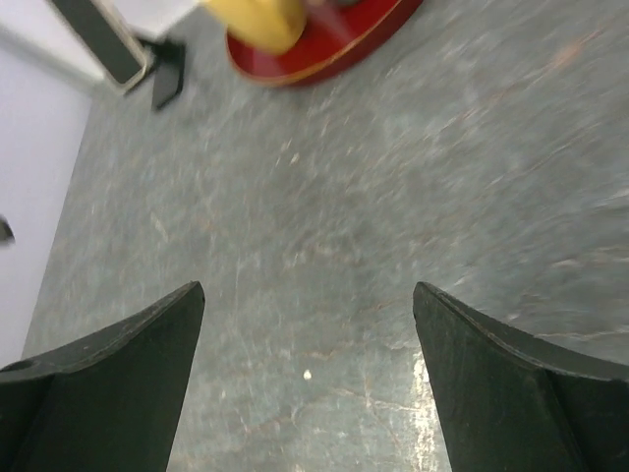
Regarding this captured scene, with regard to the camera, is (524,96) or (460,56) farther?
(460,56)

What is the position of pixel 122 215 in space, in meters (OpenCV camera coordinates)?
(-0.290, -0.032, 0.581)

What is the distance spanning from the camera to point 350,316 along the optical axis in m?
0.296

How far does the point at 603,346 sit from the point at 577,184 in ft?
0.306

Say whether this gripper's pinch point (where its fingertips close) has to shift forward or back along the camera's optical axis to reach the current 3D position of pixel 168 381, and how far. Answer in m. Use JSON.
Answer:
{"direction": "back", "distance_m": 0.036}

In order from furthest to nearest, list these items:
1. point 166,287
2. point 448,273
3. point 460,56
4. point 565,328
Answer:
point 166,287, point 460,56, point 448,273, point 565,328

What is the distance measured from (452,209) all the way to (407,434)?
153 mm

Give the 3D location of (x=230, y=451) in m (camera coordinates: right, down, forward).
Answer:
(-0.071, 0.186, 0.330)

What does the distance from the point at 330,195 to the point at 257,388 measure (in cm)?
18.0

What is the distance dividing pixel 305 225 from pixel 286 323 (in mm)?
88

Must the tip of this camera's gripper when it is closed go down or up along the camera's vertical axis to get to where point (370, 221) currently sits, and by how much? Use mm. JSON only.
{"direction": "up", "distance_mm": 33}

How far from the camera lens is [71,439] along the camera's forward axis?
68 millimetres

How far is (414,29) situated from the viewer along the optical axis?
336mm

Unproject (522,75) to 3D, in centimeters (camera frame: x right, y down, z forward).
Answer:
(14.7, -11.3, 26.6)

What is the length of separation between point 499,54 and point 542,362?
0.277 m

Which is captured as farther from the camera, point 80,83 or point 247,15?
point 80,83

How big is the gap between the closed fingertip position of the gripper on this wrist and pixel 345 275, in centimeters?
16.3

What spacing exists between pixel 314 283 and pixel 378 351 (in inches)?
3.20

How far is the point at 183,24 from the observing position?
2.104ft

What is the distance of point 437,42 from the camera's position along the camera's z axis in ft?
1.039

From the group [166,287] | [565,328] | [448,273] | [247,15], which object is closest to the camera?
[565,328]

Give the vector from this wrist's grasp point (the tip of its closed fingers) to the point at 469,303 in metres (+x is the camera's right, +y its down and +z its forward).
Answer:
(0.102, 0.022, 0.097)

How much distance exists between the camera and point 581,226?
0.220 m

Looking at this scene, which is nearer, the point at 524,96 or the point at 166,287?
the point at 524,96

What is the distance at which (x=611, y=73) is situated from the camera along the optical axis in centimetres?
23.3

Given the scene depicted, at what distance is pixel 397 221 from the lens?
0.963 ft

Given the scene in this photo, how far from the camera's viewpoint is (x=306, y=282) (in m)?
0.331
